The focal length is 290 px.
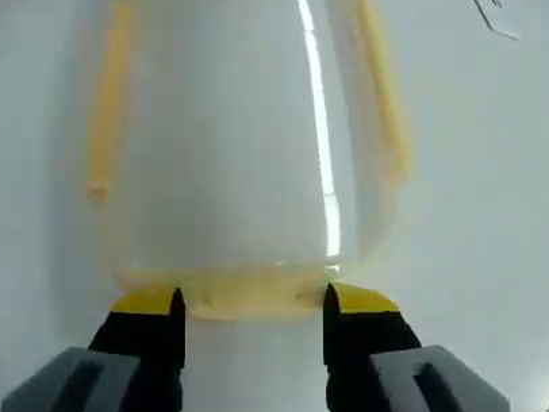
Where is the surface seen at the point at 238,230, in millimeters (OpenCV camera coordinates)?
(-16, 11, 128)

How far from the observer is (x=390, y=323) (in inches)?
3.21

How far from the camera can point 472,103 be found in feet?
0.484

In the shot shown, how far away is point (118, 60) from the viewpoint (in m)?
0.125

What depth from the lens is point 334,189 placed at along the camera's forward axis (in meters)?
0.134

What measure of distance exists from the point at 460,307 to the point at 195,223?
15.8 centimetres

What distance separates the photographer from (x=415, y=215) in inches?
5.41

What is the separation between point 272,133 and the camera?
0.433 feet

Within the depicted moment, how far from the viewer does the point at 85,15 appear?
12.4 centimetres

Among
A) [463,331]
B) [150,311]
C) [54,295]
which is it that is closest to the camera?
[150,311]

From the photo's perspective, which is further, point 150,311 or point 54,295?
point 54,295

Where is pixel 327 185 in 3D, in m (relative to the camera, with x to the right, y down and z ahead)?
(0.025, -0.009, 0.133)

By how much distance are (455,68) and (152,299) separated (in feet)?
0.702

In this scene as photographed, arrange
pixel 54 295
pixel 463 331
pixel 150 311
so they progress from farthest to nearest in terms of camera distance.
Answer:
pixel 463 331 > pixel 54 295 > pixel 150 311

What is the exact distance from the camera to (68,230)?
11.8 cm

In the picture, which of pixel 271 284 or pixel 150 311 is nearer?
pixel 150 311

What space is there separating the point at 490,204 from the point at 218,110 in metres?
0.172

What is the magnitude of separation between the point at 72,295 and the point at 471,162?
0.237 meters

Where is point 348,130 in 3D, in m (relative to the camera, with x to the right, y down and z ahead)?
(0.037, -0.037, 0.136)

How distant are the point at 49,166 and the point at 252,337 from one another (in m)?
0.137

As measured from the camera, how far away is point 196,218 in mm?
126

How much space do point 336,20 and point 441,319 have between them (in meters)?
0.185
